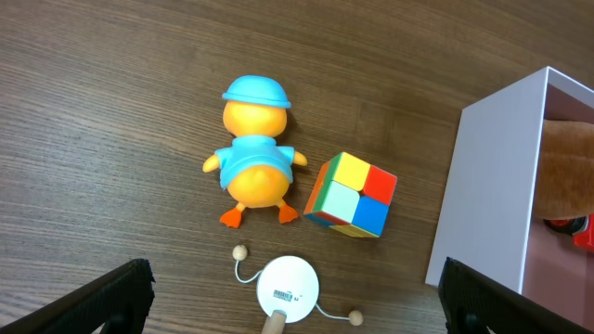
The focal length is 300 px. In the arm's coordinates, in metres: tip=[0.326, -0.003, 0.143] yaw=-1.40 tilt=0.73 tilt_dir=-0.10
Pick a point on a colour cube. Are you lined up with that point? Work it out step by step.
Colour cube: pixel (347, 207)
Where the gripper would land if it went straight down: (250, 253)
Offset right in the image ≈ 0.064 m
Offset up in the image ≈ 0.035 m
Image right, in the arm's axes = (cos(yaw), sin(yaw)) = (cos(-1.40), sin(-1.40)) = (0.170, -0.985)
Image up, in the arm's axes = (-sin(yaw), cos(yaw)) = (0.985, 0.170)
Move = offset right · image right + offset up · image up = 0.064 · (0.170, -0.985) + 0.035 · (0.985, 0.170) = (0.045, -0.057) m
New position = tip + move = (0.326, -0.003) + (0.045, -0.057) = (0.371, -0.060) m
Distance to move = √(0.045² + (-0.057)²) = 0.073 m
Lined up (within 0.02 m)? 0.073 ≥ 0.02, so no
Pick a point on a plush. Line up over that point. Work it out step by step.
Plush: pixel (563, 196)
Where the gripper would land if it went straight down: (250, 253)
Offset right in the image ≈ 0.258 m
Offset up in the image ≈ 0.050 m
Image right, in the arm's axes = (cos(yaw), sin(yaw)) = (cos(-1.40), sin(-1.40)) = (0.170, -0.985)
Image up, in the arm's axes = (-sin(yaw), cos(yaw)) = (0.985, 0.170)
Move = offset right · image right + offset up · image up = 0.258 · (0.170, -0.985) + 0.050 · (0.985, 0.170) = (0.093, -0.246) m
New position = tip + move = (0.326, -0.003) + (0.093, -0.246) = (0.419, -0.249) m
Distance to move = √(0.093² + (-0.246)²) = 0.263 m
Lined up already (within 0.02 m)? 0.263 ≥ 0.02, so no
